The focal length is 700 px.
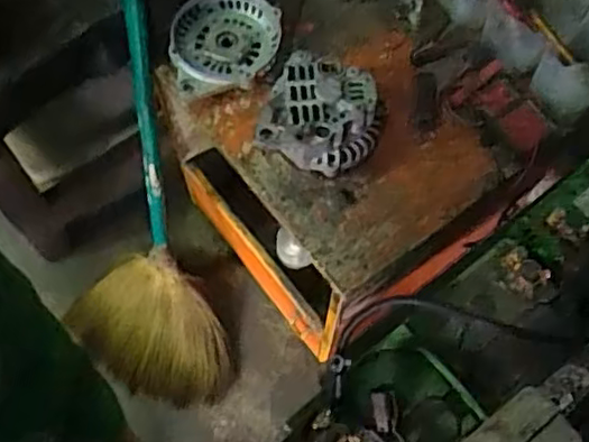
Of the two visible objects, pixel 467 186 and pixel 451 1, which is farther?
pixel 451 1

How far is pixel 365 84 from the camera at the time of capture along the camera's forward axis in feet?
2.665

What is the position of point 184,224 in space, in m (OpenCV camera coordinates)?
(-0.210, 0.008, 1.347)

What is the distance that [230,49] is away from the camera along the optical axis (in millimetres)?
925

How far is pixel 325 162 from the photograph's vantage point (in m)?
0.819

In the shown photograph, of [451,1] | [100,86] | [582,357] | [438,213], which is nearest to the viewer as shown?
[582,357]

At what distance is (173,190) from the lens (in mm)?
1365

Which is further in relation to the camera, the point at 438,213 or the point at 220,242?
the point at 220,242

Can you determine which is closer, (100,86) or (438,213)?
(438,213)

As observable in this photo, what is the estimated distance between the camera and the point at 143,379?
4.074 ft

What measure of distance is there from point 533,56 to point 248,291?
681 mm

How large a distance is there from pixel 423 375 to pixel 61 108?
887 millimetres

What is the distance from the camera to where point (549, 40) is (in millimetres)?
866

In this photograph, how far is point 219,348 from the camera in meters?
1.255

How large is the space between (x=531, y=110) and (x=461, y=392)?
403 millimetres

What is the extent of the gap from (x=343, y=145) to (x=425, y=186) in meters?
0.135

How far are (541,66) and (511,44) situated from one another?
0.048 meters

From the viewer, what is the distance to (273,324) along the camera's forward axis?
1300 mm

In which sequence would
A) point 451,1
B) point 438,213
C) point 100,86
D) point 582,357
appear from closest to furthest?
point 582,357 < point 438,213 < point 451,1 < point 100,86

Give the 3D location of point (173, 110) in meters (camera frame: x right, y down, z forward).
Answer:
(-0.179, -0.163, 1.057)

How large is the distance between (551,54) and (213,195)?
0.584m

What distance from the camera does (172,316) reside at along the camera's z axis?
123.0cm

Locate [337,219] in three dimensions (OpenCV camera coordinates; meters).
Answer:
(0.052, -0.002, 0.860)
